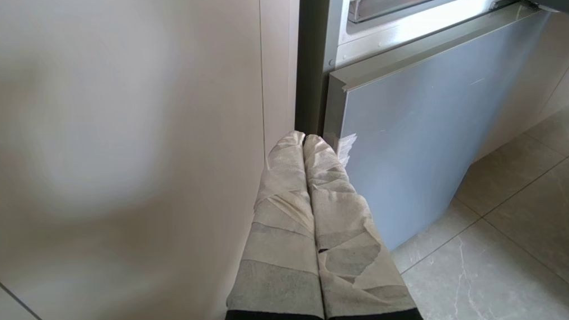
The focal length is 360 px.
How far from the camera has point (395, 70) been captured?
0.620 meters

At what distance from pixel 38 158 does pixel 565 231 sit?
5.159ft

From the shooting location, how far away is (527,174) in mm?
1508

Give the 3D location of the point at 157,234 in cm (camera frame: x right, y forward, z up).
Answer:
(-23.2, 65.8, -13.4)

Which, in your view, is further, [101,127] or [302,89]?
[302,89]

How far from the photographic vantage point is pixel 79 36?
391mm

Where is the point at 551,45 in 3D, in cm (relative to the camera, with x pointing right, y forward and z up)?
(81.2, 118.2, 35.0)

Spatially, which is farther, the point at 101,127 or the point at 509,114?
the point at 509,114

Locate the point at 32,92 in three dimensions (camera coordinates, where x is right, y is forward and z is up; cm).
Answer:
(-28.0, 39.9, 7.5)

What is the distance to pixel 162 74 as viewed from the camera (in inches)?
18.67

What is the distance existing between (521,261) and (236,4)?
4.103 ft

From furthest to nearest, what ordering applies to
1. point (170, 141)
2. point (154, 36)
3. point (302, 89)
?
point (302, 89), point (170, 141), point (154, 36)

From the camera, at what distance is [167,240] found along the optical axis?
681mm

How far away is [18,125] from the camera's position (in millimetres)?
411

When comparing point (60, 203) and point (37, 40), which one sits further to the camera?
point (60, 203)

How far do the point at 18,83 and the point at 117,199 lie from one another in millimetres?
225

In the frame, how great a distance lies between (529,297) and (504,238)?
0.206 meters

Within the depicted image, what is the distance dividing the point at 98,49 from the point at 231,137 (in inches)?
9.91

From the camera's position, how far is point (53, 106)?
42.1 cm

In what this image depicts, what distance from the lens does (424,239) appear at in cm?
129.1

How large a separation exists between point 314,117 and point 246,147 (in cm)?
13.5

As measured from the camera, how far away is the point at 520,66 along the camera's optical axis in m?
0.908

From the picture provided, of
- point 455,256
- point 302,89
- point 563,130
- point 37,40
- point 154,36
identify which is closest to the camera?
point 37,40
